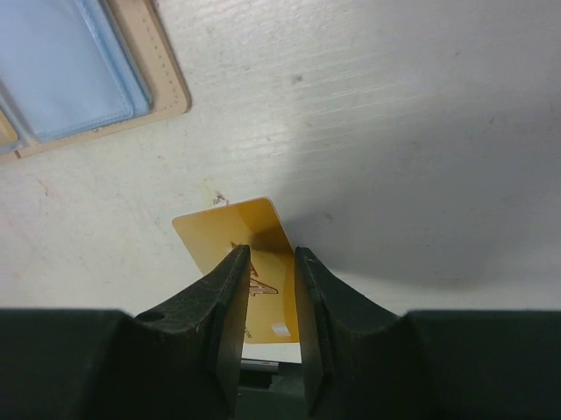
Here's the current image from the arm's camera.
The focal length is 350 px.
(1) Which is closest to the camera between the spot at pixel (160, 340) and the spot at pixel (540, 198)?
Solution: the spot at pixel (160, 340)
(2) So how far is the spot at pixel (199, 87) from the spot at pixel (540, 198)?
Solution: 119 mm
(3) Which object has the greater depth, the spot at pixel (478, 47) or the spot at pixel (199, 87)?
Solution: the spot at pixel (199, 87)
